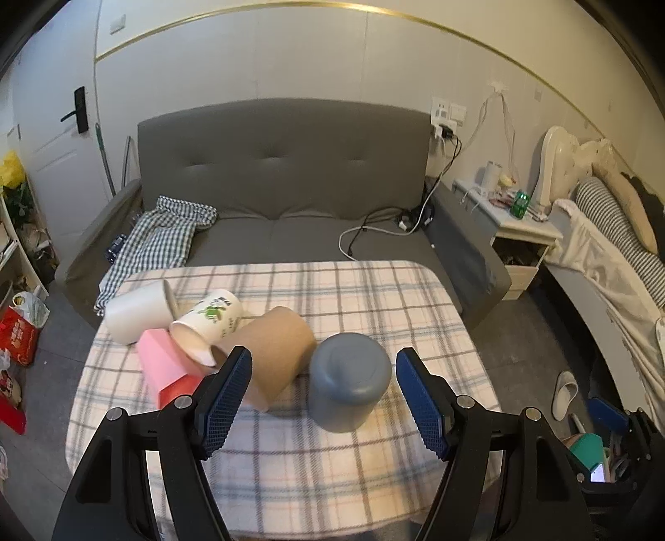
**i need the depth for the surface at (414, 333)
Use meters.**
0.344

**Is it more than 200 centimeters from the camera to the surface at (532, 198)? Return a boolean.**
False

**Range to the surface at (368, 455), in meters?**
0.223

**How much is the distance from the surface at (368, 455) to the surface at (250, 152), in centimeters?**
91.9

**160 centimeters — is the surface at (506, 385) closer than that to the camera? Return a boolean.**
True

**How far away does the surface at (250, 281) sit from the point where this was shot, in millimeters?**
400

